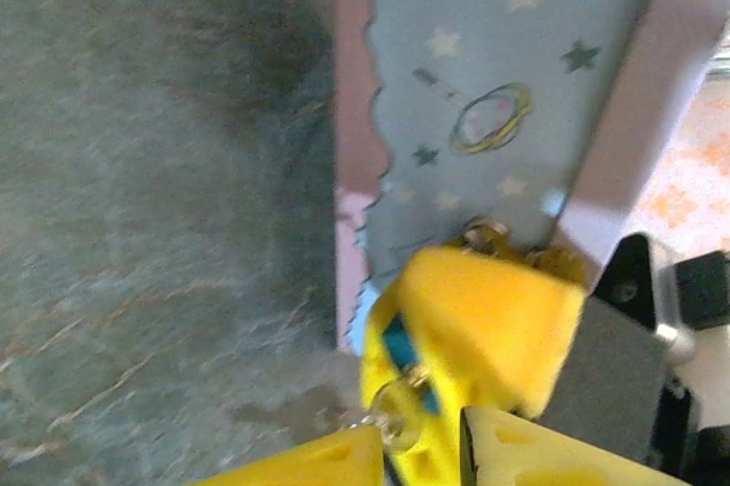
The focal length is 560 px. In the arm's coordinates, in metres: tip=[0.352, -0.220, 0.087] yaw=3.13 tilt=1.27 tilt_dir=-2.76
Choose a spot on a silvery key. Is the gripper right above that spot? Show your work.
Silvery key: pixel (393, 409)
Spot straight below the gripper: (96, 389)
Offset right in the picture ≈ 0.022 m
Offset up in the picture ≈ -0.006 m
Picture right, in the arm's axes = (cos(yaw), sin(yaw)) = (cos(3.13), sin(3.13)) = (-1.000, 0.012)
Picture up, in the arm's axes = (-sin(yaw), cos(yaw)) = (-0.012, -1.000)
Move = offset right × picture right + offset up × picture up = 0.022 × (-1.000, 0.012) + (-0.006) × (-0.012, -1.000) = (-0.022, 0.006) m
Target = tip + move = (0.352, -0.220) + (-0.022, 0.006) = (0.330, -0.214) m
Distance to move = √((-0.022)² + 0.006²) = 0.023 m
Lined up (within 0.02 m)? 0.023 ≥ 0.02, so no
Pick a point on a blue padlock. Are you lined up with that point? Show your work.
Blue padlock: pixel (395, 349)
Spot straight below the gripper: (96, 389)
Offset right in the picture ≈ 0.022 m
Offset up in the picture ≈ 0.007 m
Picture right, in the arm's axes = (cos(yaw), sin(yaw)) = (cos(3.13), sin(3.13)) = (-1.000, 0.012)
Picture up, in the arm's axes = (-sin(yaw), cos(yaw)) = (-0.012, -1.000)
Move = offset right × picture right + offset up × picture up = 0.022 × (-1.000, 0.012) + 0.007 × (-0.012, -1.000) = (-0.022, -0.007) m
Target = tip + move = (0.352, -0.220) + (-0.022, -0.007) = (0.330, -0.227) m
Distance to move = √((-0.022)² + (-0.007)²) = 0.023 m
Lined up (within 0.02 m)? 0.023 ≥ 0.02, so no
